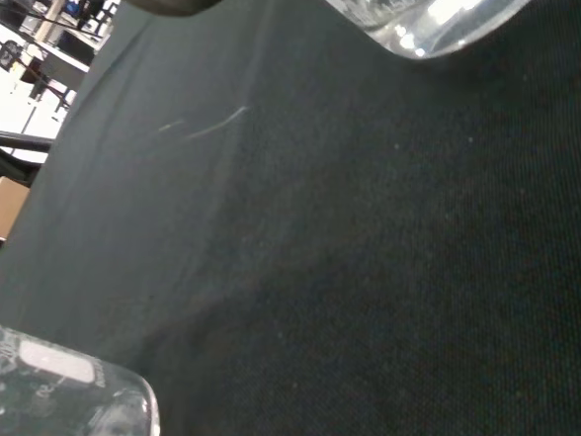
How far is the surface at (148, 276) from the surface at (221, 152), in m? The distance is about 0.06 m.
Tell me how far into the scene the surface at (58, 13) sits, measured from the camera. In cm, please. Roughly 513 cm from the viewpoint.
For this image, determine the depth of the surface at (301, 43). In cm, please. Maybe 23 cm.
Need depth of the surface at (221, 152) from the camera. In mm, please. Close to 241 mm.
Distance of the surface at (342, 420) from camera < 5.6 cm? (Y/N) N.
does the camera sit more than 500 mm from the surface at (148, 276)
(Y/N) N.
